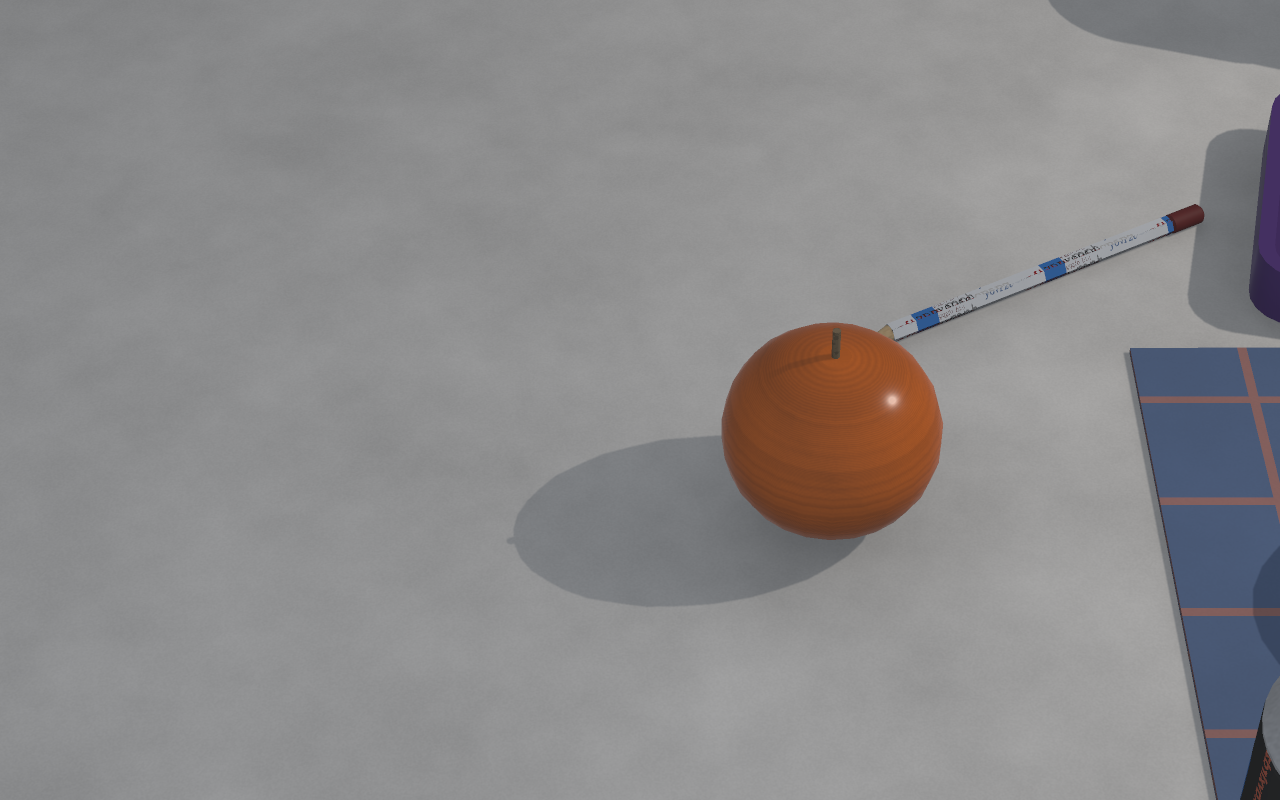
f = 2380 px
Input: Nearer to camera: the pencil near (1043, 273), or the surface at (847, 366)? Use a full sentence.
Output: Between the surface at (847, 366) and the pencil near (1043, 273), the nearer to the camera turns out to be the surface at (847, 366).
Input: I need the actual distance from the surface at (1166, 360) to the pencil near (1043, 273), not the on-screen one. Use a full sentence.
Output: The estimated distance from the pencil near (1043, 273) to the surface at (1166, 360) is 5 cm.
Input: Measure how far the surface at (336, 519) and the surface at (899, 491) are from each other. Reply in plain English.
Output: Straight-line distance, the surface at (336, 519) to the surface at (899, 491): 18 cm.
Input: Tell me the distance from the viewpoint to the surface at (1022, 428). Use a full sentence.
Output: The estimated depth of the surface at (1022, 428) from the camera is 77 cm.
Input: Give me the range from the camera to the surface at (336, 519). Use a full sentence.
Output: The surface at (336, 519) lies at roughly 74 cm from the camera.
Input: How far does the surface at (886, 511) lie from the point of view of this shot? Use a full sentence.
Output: The z-distance from the camera to the surface at (886, 511) is 70 cm.
